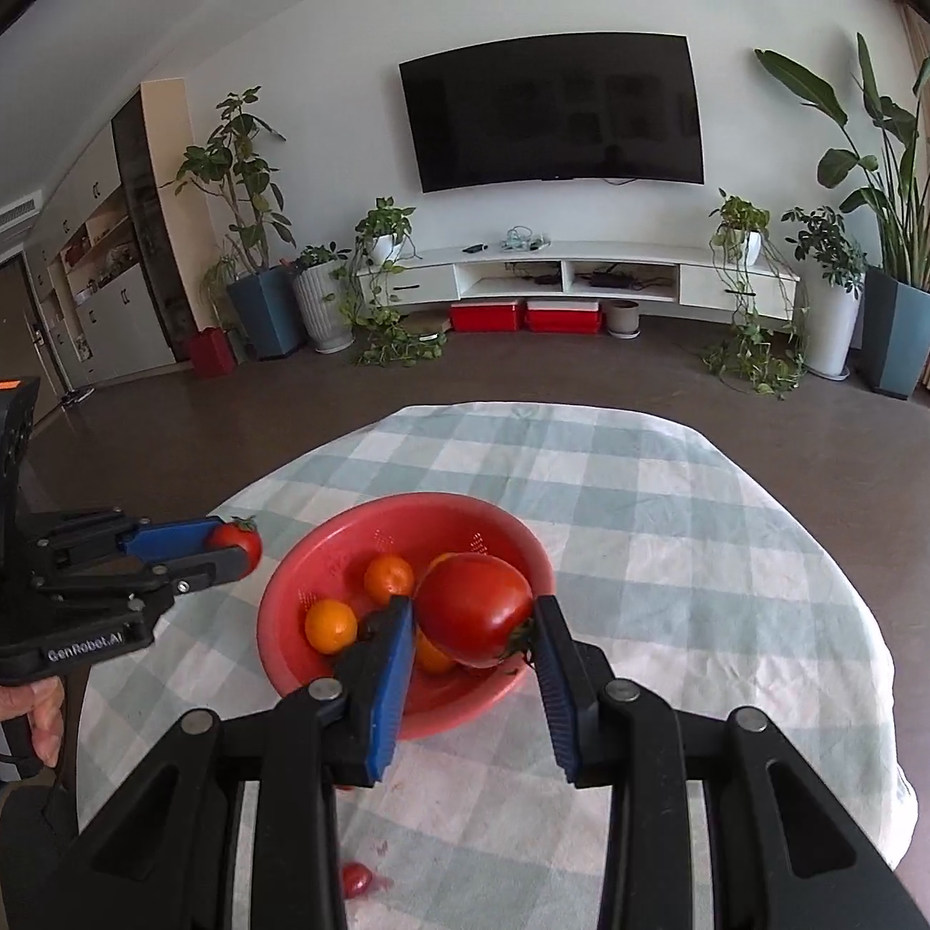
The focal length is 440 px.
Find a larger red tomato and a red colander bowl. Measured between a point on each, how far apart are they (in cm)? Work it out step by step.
Larger red tomato: at (471, 601), depth ≈ 11.2 cm
Red colander bowl: at (415, 528), depth ≈ 34.6 cm
Difference across the image ≈ 4.4 cm
Depth difference = 34.6 - 11.2 = 23.4 cm
Total distance = sqrt(difference across the image^2 + depth difference^2) = sqrt(4.4^2 + 23.4^2) = 23.8 cm
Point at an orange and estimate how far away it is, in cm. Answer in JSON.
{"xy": [332, 624], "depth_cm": 27.9}
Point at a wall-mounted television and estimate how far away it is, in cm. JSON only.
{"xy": [582, 130], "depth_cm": 139.8}
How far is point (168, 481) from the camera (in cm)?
155.9
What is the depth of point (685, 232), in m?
1.604
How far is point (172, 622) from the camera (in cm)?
33.8
